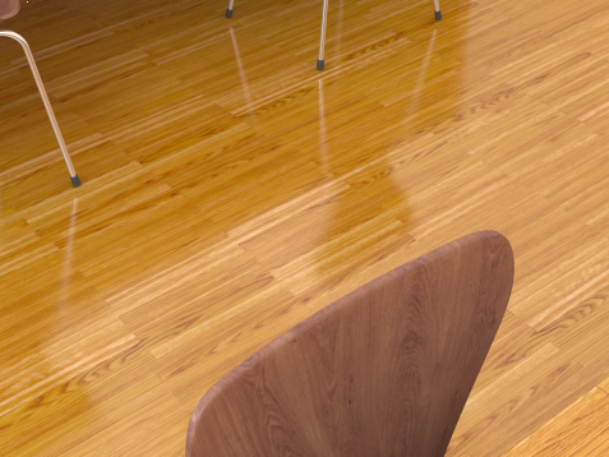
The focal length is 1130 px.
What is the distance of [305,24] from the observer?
290 centimetres

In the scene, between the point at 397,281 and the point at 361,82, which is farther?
the point at 361,82

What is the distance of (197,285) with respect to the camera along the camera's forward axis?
208cm

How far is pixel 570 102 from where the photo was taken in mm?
2608

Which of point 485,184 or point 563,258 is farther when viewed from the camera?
point 485,184

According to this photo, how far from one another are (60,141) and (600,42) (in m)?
1.39

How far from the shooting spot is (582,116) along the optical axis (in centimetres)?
256

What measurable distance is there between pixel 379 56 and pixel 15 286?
1.14 meters

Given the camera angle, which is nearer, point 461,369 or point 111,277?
point 461,369

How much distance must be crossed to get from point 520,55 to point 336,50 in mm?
448

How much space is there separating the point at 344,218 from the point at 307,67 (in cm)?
61

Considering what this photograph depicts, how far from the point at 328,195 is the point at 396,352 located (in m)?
1.25

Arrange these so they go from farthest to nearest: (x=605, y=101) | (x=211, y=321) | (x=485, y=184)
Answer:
1. (x=605, y=101)
2. (x=485, y=184)
3. (x=211, y=321)

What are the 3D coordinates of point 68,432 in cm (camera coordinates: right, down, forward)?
(-37, 32, 179)

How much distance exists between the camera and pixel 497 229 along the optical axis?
7.31ft

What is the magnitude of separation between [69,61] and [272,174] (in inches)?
27.4

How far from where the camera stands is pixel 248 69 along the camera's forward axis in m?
2.71

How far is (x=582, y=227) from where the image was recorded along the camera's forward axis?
2235mm

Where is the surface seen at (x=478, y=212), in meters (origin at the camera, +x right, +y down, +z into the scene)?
(0.34, -0.03, 2.27)

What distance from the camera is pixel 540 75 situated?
106 inches

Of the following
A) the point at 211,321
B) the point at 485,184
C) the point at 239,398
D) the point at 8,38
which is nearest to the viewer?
the point at 239,398

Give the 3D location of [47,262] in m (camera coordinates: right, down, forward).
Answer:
(-0.48, 0.06, 2.12)

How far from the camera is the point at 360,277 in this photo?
6.90 ft
